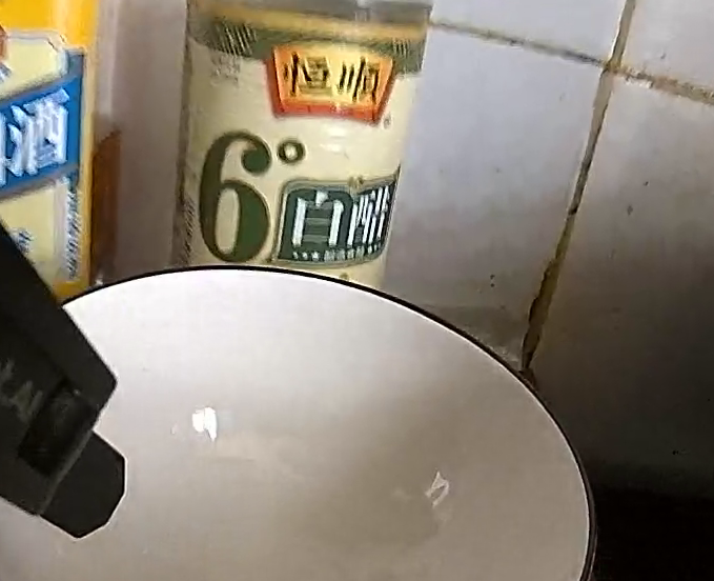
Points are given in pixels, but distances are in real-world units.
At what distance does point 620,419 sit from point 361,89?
211 millimetres

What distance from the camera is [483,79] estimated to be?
274 millimetres

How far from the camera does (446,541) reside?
0.145 meters

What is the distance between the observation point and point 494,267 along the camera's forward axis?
1.015 feet

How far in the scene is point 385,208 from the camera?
0.235 m

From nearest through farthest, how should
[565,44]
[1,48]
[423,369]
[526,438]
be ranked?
[526,438] < [423,369] < [1,48] < [565,44]

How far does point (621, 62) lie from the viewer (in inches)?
10.57

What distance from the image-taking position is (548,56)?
0.881 feet

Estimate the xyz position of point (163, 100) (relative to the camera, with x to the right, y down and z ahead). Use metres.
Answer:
(-0.069, -0.071, 0.274)

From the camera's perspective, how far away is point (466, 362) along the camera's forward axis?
161 mm

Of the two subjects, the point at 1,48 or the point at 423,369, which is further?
the point at 1,48

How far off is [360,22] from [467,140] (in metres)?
0.096

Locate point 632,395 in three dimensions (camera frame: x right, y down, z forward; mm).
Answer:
(125, 44, 335)

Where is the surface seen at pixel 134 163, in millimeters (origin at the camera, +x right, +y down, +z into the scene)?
(-82, -49, 282)

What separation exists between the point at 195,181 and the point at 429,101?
0.317 ft

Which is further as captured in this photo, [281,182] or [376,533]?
[281,182]

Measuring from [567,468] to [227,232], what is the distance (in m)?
0.129

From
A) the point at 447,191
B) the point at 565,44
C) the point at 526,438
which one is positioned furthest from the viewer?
the point at 447,191

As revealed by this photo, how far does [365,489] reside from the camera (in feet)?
0.529

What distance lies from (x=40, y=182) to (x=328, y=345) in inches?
4.20

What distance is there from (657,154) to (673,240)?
0.038m

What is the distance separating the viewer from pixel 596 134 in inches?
11.11

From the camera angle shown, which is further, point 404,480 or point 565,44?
point 565,44
